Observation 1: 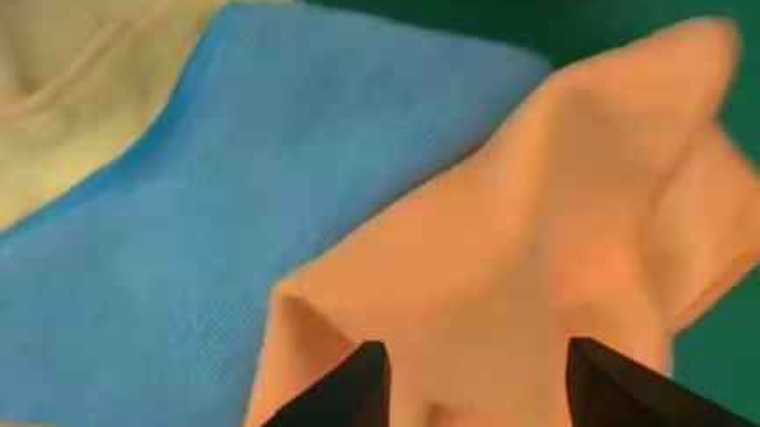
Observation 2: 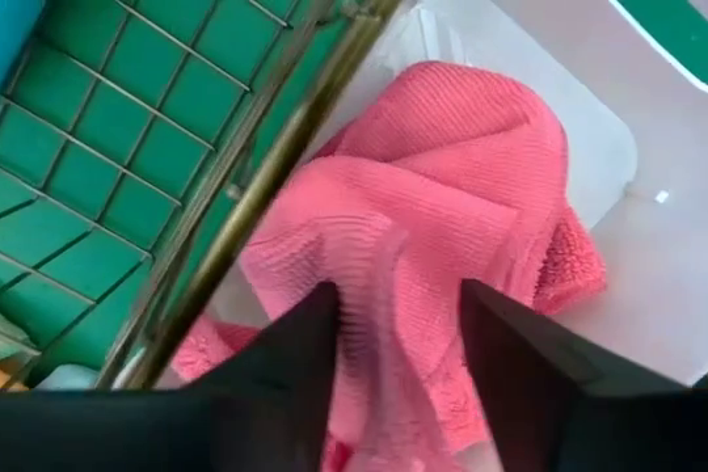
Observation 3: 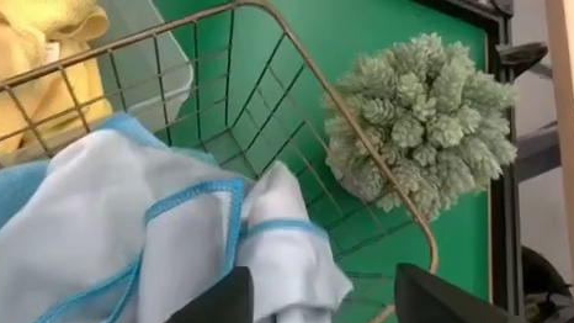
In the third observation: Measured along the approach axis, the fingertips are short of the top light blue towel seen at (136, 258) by 10 centimeters.
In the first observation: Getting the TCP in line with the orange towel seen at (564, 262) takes 3 centimeters to the right and 1 centimeter up.
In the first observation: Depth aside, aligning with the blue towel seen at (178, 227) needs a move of 7 centimeters to the left and 2 centimeters up.
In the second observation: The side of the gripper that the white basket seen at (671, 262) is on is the right.
